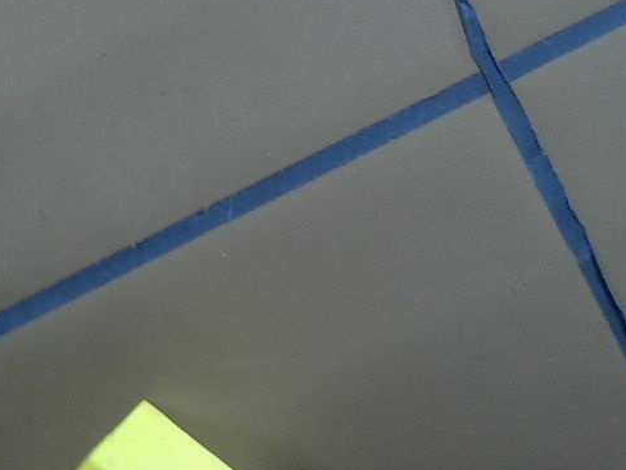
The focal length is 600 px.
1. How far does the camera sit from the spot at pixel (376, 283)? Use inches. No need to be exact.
10
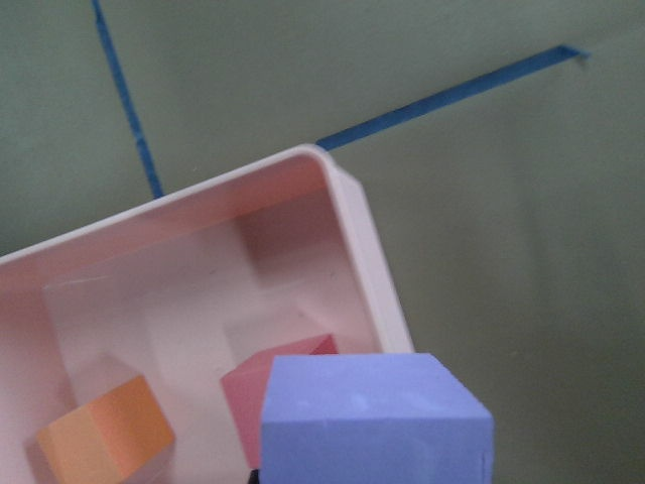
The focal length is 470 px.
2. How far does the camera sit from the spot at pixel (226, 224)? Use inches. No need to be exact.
14
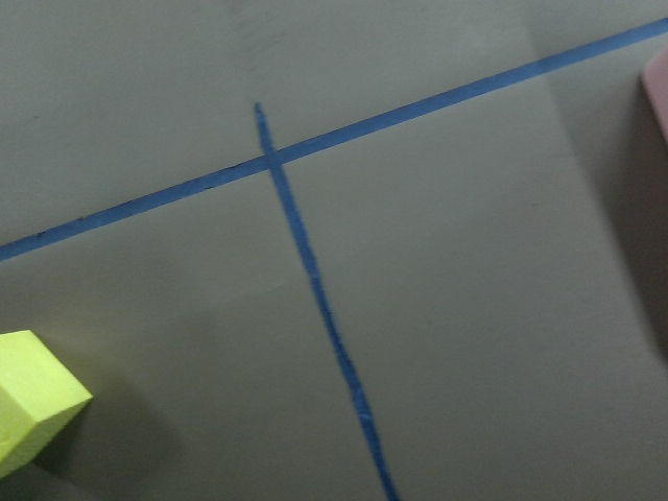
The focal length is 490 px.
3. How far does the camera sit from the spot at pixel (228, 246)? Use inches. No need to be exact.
13
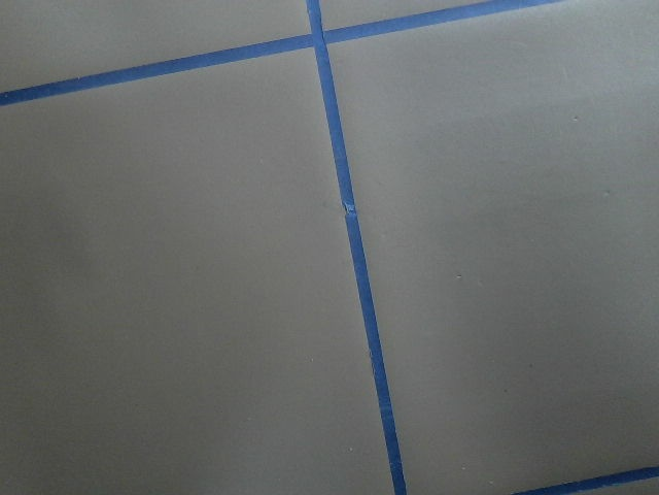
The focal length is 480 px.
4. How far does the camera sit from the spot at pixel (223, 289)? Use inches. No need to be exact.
15
